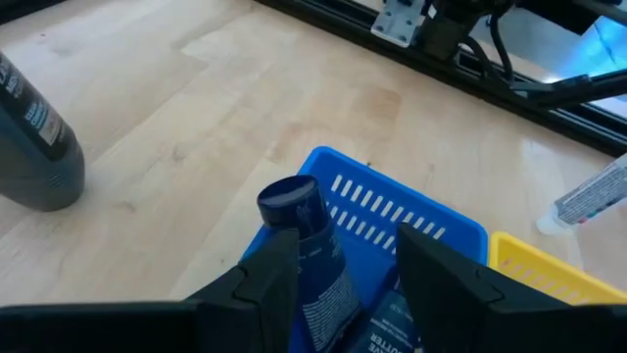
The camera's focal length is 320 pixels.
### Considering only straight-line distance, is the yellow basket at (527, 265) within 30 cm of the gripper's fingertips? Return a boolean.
True

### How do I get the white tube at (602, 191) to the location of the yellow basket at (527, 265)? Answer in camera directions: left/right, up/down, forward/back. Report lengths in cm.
8.4 cm left, 4.1 cm down, 4.4 cm back

